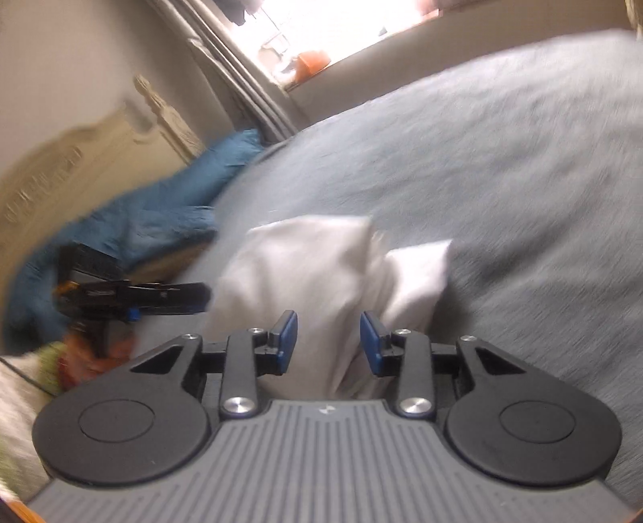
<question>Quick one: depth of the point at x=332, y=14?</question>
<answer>71.2 in.</answer>
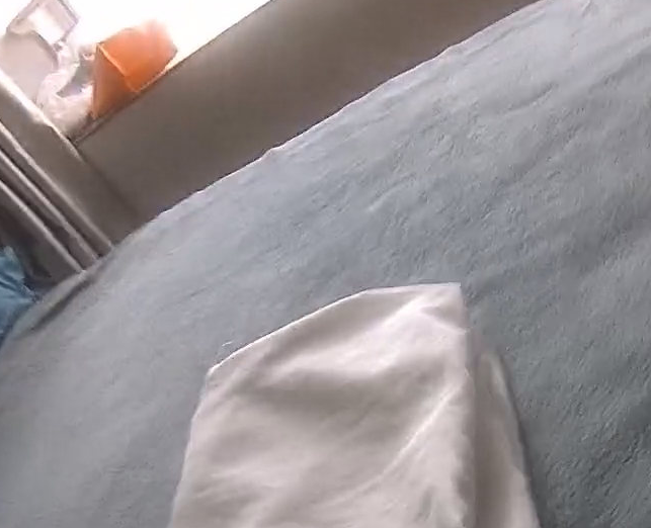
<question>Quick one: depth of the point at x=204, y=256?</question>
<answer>31.3 in.</answer>
